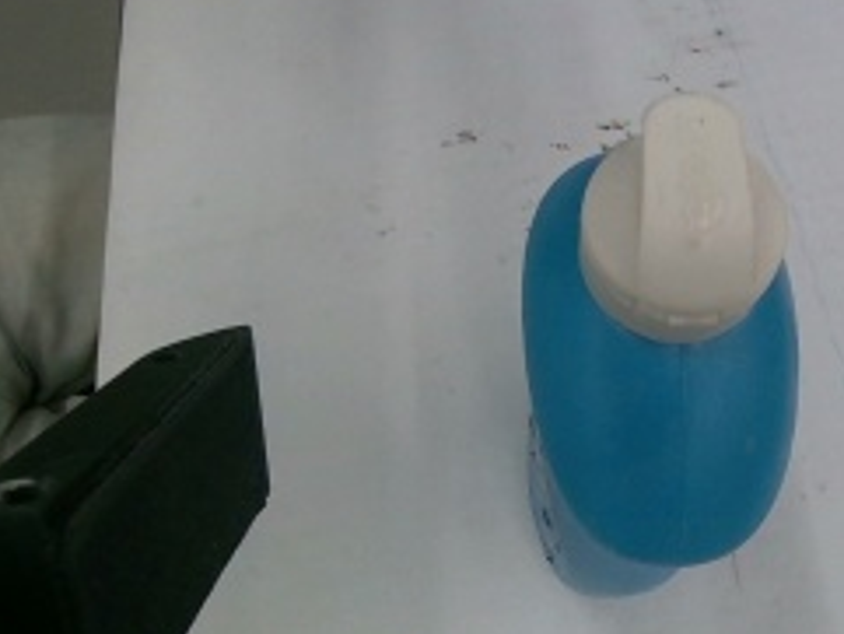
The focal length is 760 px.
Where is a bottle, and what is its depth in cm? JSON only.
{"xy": [656, 299], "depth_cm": 11.6}
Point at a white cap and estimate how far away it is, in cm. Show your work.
Position in the image: (681, 201)
Opposite edges: (629, 142), (729, 323)
Apparent size = √((729 − 629)² + (323 − 142)²) = 207 px
Real size ≈ 3.2 cm
Depth = focal length × real size / apparent size = 760 × 3.2 / 207 = 11.7 cm
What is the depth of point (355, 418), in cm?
29.9
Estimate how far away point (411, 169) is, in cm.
34.3
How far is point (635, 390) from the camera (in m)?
0.130
